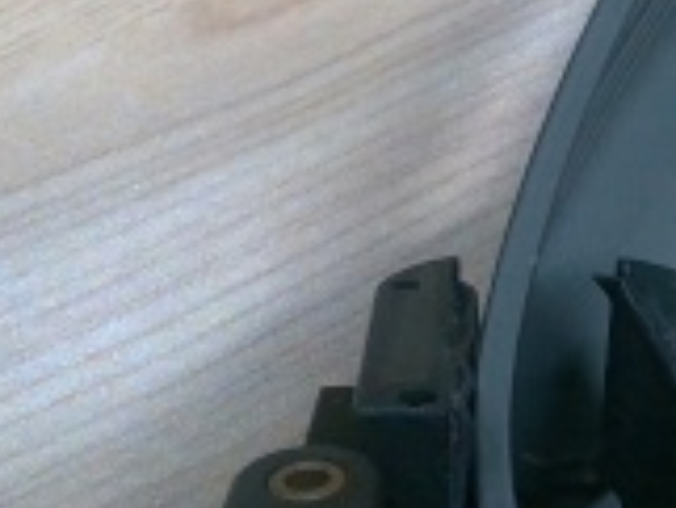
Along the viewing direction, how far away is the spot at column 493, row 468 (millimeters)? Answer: about 78 millimeters
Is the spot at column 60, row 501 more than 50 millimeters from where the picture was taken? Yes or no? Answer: yes
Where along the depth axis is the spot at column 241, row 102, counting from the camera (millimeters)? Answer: about 126 millimeters
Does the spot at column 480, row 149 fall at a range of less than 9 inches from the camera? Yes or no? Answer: yes
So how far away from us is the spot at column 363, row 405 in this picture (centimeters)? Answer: about 7.4 centimeters
